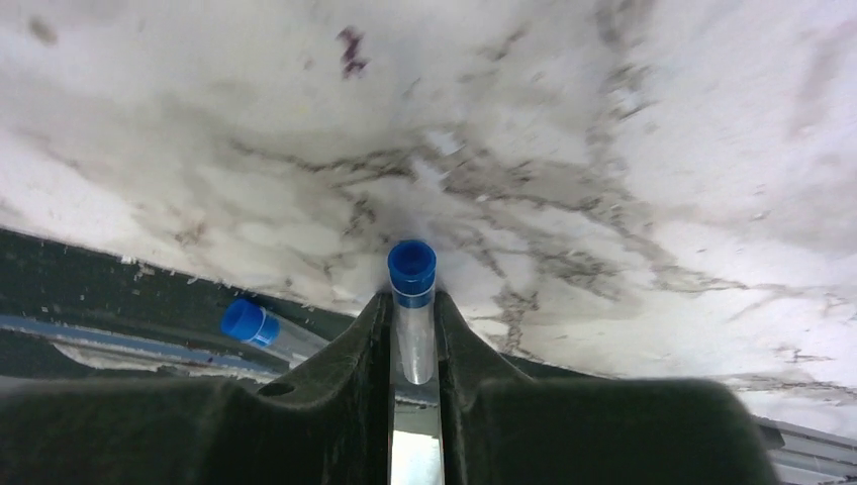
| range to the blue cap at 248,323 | 147mm |
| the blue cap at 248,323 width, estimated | 12mm |
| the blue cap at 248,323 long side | 19mm |
